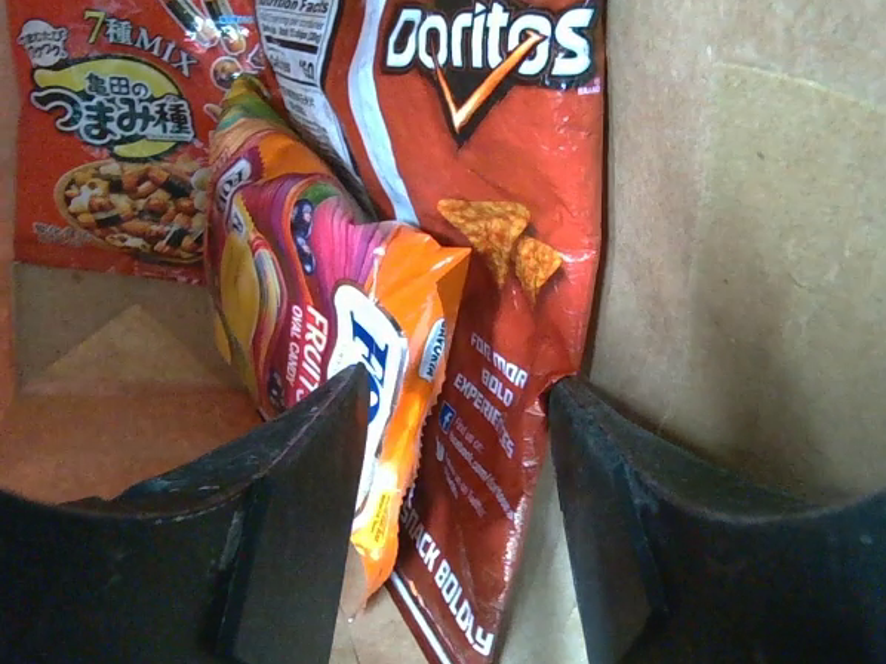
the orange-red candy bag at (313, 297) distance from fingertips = 6.1 centimeters.
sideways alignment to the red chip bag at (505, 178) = 1.1 centimeters right.
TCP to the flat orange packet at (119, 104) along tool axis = 13.4 centimeters.
